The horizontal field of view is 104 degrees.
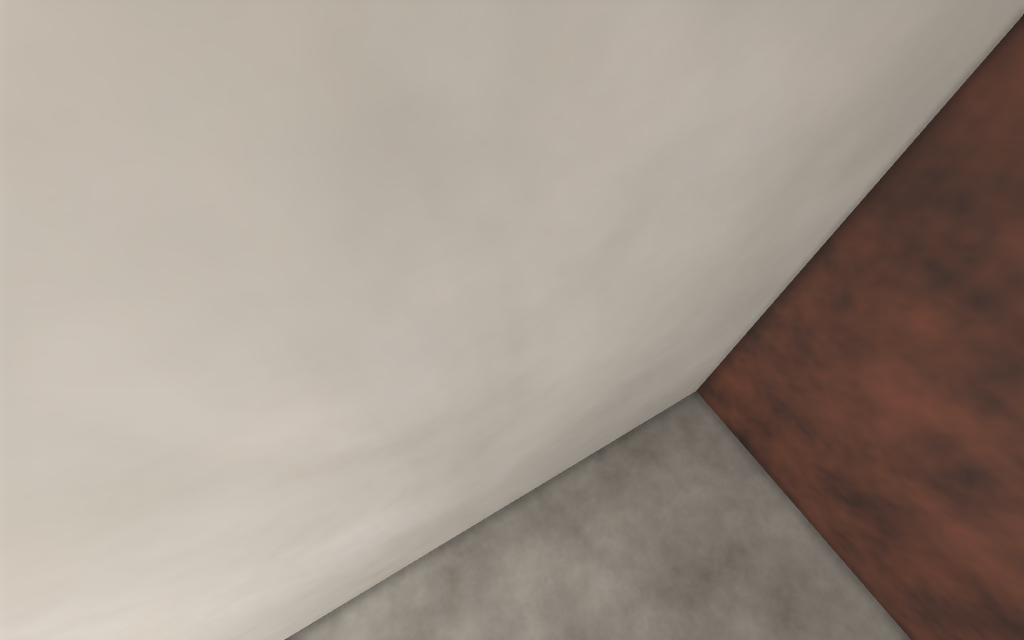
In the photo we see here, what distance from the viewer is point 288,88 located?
0.203 m

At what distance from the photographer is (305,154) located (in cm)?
23.1

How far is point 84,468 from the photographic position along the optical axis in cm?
32.8

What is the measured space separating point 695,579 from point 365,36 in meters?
1.699

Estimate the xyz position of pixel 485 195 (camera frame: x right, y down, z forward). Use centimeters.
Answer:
(-2.1, -10.0, 32.0)

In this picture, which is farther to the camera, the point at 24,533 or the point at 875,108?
the point at 875,108

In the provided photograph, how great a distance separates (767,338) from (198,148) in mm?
1396

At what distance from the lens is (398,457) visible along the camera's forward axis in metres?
0.640

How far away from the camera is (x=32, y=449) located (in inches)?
11.40

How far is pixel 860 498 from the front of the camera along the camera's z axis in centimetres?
117.6

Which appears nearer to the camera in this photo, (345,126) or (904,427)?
(345,126)

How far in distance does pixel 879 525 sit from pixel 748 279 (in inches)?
36.76

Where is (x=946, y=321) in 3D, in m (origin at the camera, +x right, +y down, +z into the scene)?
(0.859, 0.003, 0.789)

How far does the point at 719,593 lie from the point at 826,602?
1.103 ft

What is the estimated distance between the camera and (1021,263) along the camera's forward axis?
66.0cm

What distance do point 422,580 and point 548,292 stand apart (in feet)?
4.509

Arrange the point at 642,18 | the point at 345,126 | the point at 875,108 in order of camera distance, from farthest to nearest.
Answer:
the point at 875,108, the point at 642,18, the point at 345,126

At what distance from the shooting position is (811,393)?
1.166m

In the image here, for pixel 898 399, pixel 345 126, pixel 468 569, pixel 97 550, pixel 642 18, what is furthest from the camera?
pixel 468 569

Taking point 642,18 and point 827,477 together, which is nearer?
point 642,18

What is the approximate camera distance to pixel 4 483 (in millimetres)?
300

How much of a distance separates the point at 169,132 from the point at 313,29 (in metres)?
0.086

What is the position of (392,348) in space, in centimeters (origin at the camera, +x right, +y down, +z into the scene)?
(-12.4, 2.9, 41.3)
